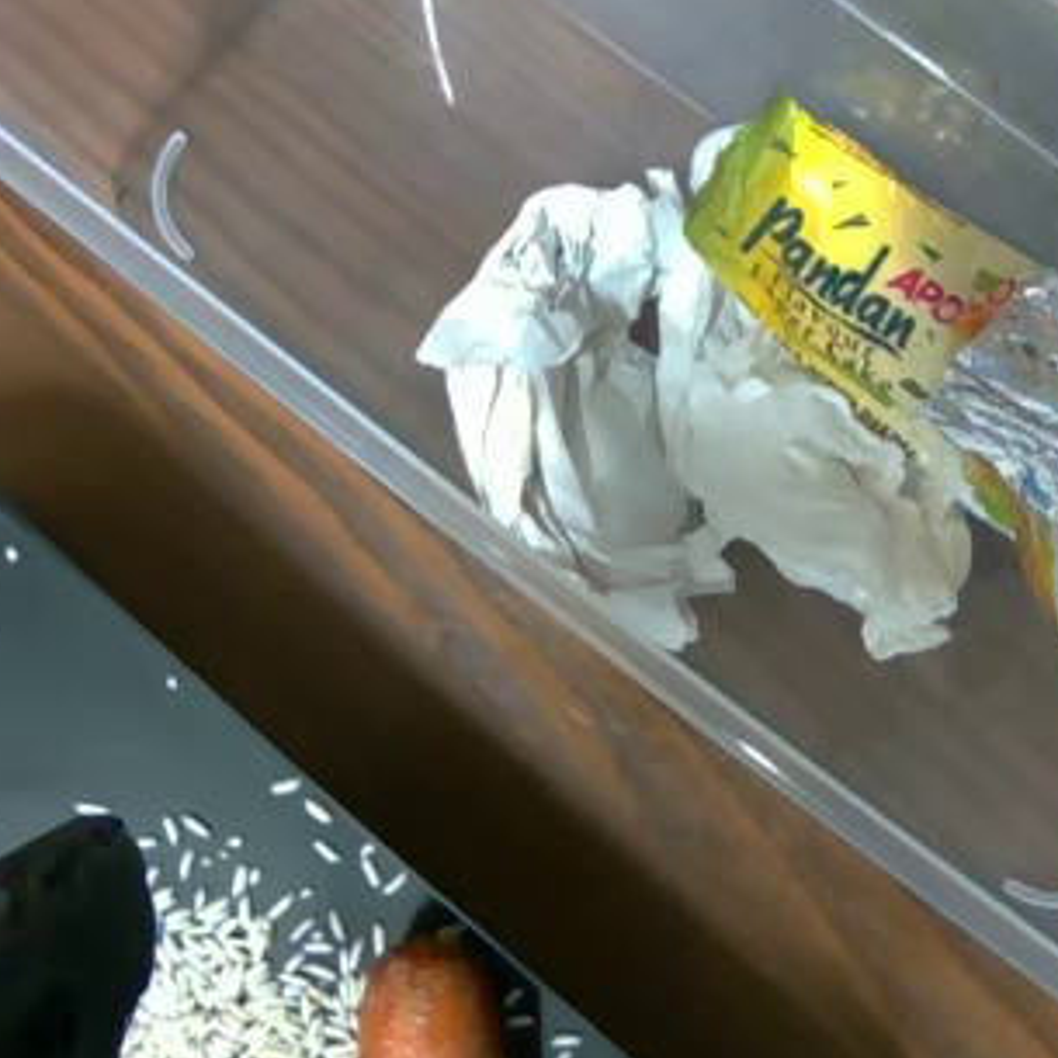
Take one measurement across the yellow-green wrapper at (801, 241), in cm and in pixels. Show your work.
Real size ≈ 6.4 cm
Edges: (706, 177), (958, 349)
Size in the image = sqrt((958 - 706)^2 + (349 - 177)^2) = 305 px
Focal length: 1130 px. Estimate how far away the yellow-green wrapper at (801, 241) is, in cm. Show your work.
Depth = focal length * real size / size in the image = 1130 * 6.4 / 305 = 23.7 cm
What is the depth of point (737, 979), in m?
0.25
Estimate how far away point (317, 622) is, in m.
0.25
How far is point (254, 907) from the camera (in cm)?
23.6
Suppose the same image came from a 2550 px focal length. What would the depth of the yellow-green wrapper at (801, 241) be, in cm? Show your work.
Depth = focal length * real size / size in the image = 2550 * 6.4 / 305 = 53.5 cm
